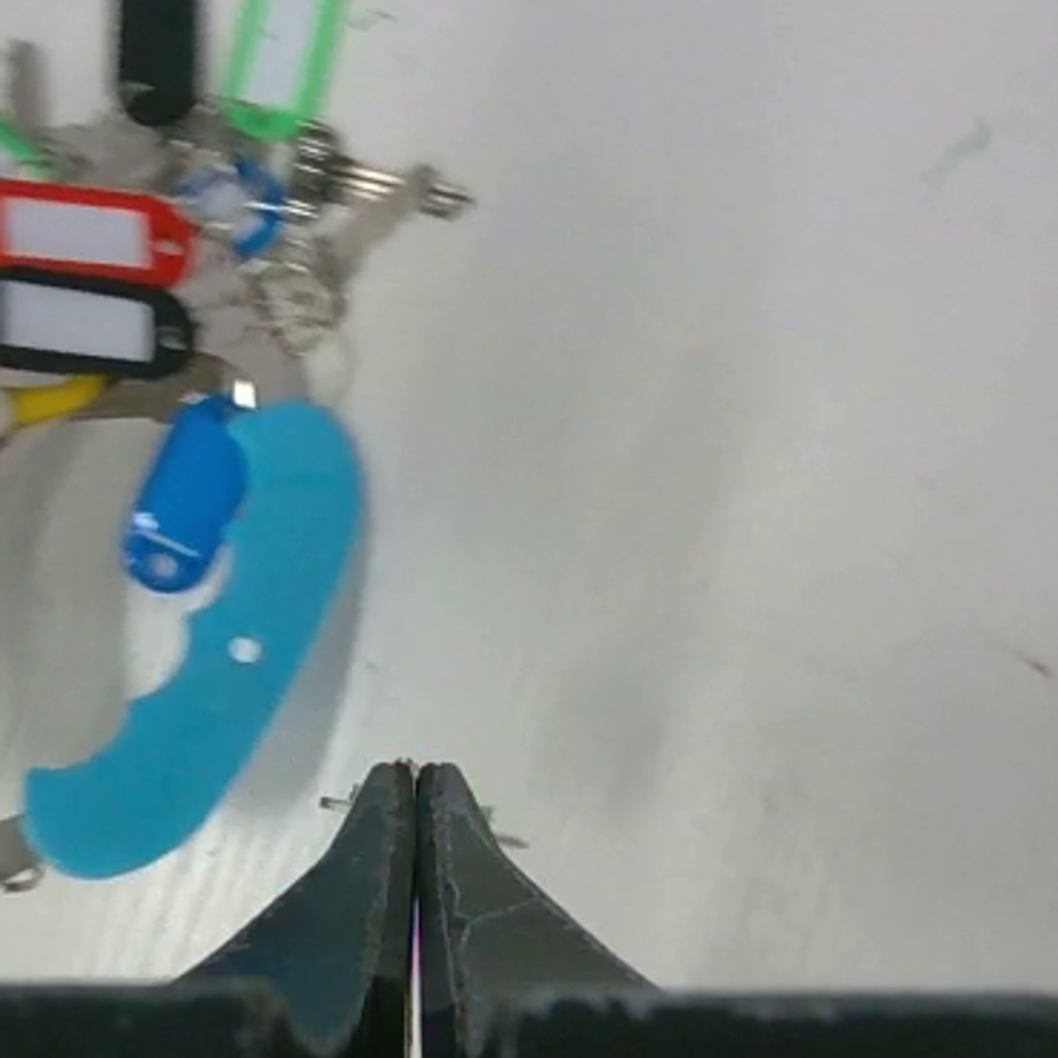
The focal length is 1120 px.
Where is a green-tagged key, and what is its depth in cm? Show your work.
Position in the image: (291, 30)
Endpoints: (237, 40), (333, 60)
Span in the image = sqrt((333 - 237)^2 + (60 - 40)^2) = 98 px
Real span ≈ 2.4 cm
Distance = focal length * real span / span in the image = 1120 * 2.4 / 98 = 27.4 cm
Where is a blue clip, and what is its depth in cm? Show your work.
Position in the image: (193, 488)
Endpoints: (148, 586), (233, 405)
Span in the image = sqrt((233 - 148)^2 + (586 - 405)^2) = 200 px
Real span ≈ 4.6 cm
Distance = focal length * real span / span in the image = 1120 * 4.6 / 200 = 25.8 cm
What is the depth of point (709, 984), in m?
0.246
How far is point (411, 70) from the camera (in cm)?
25.9
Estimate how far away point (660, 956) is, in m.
0.248
